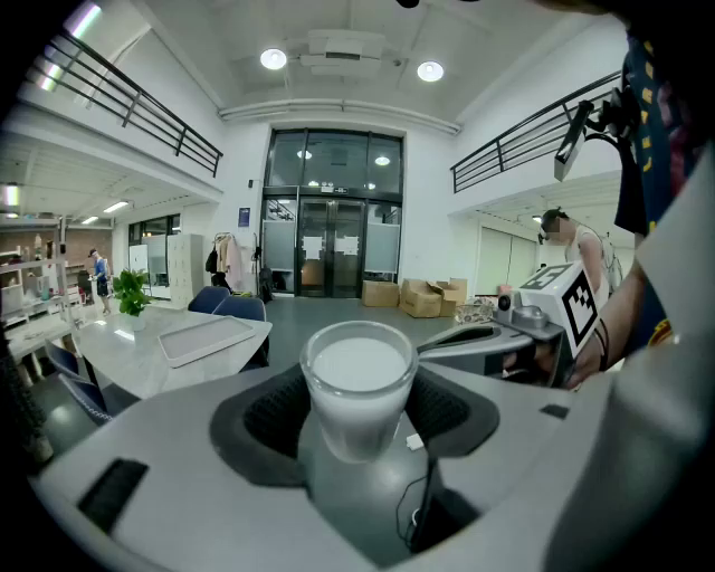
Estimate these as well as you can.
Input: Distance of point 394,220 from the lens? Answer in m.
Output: 4.23 meters
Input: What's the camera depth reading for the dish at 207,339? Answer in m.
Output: 0.55 meters
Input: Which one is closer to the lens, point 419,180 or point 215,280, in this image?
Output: point 215,280
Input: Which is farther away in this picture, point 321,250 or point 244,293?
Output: point 321,250
